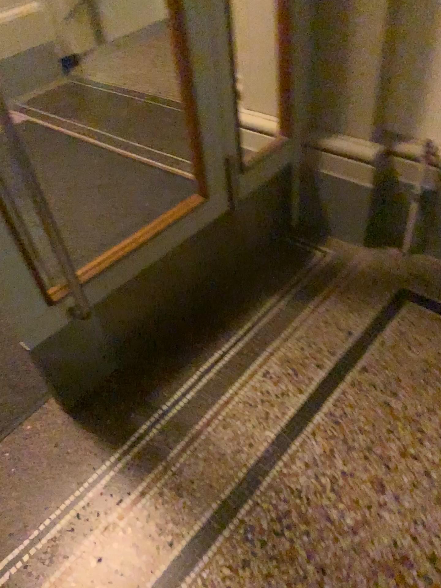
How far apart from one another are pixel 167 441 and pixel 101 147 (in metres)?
2.01

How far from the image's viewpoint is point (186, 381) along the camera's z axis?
1622mm

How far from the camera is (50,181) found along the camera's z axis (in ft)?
8.73

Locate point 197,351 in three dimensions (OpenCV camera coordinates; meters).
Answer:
(-0.08, 0.22, 1.71)

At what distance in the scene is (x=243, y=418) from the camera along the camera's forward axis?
1500mm

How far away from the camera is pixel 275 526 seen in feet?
4.16

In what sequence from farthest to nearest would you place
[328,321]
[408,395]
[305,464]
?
[328,321]
[408,395]
[305,464]

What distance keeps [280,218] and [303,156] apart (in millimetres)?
283

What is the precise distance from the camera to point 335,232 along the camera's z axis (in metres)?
2.04

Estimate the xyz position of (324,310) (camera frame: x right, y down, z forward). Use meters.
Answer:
(0.38, 0.08, 1.79)

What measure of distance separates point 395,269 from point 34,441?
1417 millimetres

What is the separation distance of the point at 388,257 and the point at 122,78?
1.63 metres

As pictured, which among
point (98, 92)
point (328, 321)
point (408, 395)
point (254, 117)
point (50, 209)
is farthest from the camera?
point (98, 92)

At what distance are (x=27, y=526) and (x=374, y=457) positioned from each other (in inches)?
38.4

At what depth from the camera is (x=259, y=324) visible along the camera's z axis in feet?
5.81

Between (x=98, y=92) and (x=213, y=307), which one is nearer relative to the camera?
(x=213, y=307)

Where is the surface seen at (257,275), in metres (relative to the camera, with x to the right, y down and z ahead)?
(0.15, -0.05, 1.96)

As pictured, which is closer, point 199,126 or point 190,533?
point 190,533

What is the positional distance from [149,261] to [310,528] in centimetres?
92

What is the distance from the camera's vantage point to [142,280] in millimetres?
1620

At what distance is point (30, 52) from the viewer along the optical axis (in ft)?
11.9

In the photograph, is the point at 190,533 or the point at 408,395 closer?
the point at 190,533

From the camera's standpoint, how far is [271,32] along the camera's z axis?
68.9 inches
